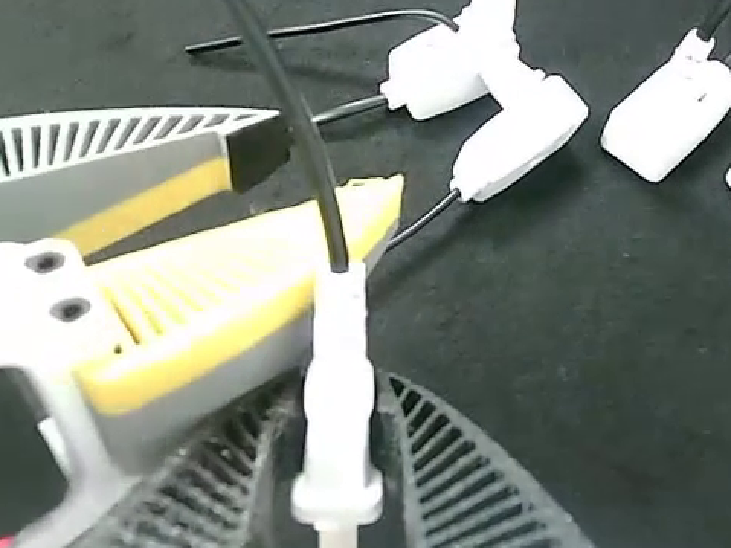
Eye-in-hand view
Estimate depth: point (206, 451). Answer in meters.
0.105 meters
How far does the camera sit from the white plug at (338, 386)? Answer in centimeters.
11.1 centimeters
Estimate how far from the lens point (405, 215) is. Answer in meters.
0.276 meters
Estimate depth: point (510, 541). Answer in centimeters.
8.8 centimeters
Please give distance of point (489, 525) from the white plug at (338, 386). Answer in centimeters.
3.3 centimeters
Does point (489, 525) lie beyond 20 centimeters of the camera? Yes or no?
no
